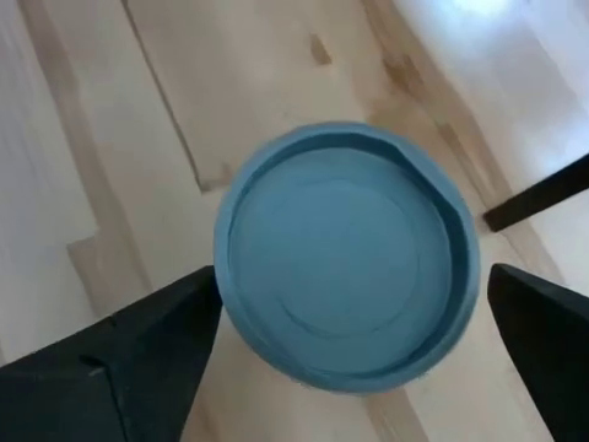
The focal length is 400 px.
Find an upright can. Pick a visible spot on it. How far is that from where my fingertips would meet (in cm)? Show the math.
Where the fingertips would meet: at (367, 289), depth ≈ 10.9 cm
Upright can: at (345, 308), depth ≈ 9.4 cm
Ahead = object depth − fingertip depth = 9.4 − 10.9 = -1.5 cm
Right of the fingertips ≈ -0.7 cm
Down from the fingertips ≈ 0.2 cm
Distance = √(ahead² + right² + down²) = √((-1.5)² + (-0.7)² + 0.2²) = 1.7 cm
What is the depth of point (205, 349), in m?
0.095
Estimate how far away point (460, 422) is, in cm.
16.7
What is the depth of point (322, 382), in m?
0.085
